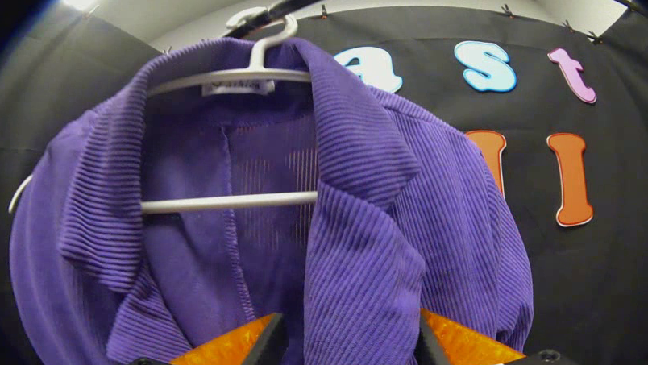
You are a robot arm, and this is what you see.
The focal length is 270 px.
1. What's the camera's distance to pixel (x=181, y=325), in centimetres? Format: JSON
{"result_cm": 11.6}
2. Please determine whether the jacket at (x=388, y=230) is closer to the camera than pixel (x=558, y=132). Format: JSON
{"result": true}
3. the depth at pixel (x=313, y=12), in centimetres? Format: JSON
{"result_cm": 89.3}
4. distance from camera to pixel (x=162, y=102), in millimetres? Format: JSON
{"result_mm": 155}
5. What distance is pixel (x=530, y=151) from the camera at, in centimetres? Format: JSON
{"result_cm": 53.4}
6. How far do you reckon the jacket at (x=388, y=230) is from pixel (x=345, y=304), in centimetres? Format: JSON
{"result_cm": 4.6}
